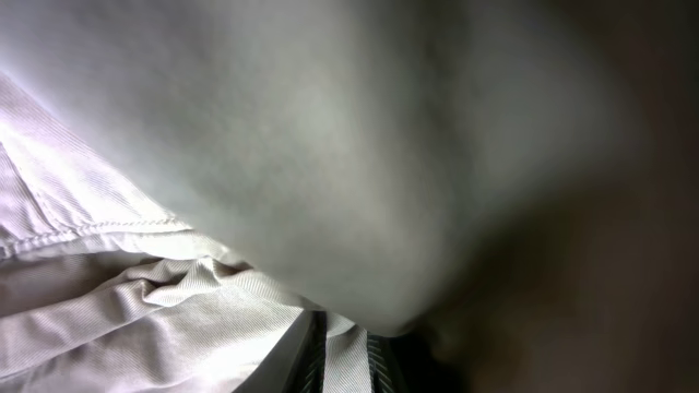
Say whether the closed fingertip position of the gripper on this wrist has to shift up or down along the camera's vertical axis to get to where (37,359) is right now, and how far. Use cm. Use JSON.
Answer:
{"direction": "down", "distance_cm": 3.5}

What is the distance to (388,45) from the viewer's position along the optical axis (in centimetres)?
7.3

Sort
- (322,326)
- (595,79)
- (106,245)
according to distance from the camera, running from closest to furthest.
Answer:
(595,79) < (322,326) < (106,245)

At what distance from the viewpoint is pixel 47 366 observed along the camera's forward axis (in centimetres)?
15.5

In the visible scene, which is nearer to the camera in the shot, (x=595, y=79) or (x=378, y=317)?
(x=595, y=79)

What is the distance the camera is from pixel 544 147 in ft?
0.237

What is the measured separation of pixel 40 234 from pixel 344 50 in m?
0.153

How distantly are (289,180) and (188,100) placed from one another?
3.3cm

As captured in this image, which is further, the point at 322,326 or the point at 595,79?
the point at 322,326

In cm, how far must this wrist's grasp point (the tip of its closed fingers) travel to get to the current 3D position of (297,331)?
2.3

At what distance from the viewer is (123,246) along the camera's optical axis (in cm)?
14.2

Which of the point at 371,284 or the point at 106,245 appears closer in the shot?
the point at 371,284

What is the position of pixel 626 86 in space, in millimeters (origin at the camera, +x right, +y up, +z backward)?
(51, 20, -64)

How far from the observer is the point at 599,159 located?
0.069m

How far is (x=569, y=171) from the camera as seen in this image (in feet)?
0.237

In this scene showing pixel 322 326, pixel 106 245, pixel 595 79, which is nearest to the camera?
pixel 595 79

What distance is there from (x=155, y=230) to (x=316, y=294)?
0.073m

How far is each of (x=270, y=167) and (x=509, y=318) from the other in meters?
0.071

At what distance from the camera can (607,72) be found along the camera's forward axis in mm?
65

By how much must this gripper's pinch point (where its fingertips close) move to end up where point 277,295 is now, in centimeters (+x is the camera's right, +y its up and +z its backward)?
(-2.3, 0.0, -2.7)

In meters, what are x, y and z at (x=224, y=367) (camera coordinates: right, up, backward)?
(-0.048, -0.068, -0.139)

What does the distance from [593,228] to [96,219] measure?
16.5 centimetres

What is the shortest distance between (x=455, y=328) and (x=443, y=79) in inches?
2.37

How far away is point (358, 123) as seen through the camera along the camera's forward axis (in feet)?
0.270

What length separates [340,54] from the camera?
0.076 m

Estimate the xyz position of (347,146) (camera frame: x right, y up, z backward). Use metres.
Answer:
(0.000, 0.012, -0.085)

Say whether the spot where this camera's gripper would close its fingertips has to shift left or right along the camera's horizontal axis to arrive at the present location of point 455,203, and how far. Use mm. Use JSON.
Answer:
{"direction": "right", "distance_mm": 26}
